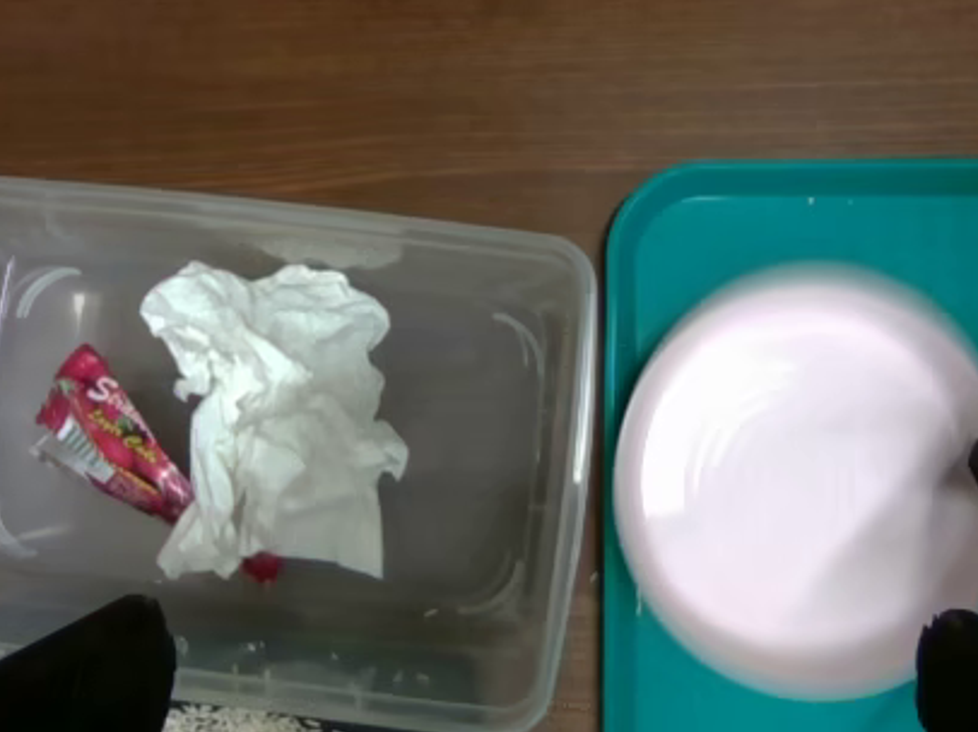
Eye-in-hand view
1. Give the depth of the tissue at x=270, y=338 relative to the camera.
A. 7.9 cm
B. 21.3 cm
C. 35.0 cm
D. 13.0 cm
C.
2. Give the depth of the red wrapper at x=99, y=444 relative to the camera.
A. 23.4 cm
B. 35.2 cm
B.
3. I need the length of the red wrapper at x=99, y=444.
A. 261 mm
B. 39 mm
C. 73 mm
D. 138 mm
C.
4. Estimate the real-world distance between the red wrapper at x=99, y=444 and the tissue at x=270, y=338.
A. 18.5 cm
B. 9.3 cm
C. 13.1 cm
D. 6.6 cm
B.
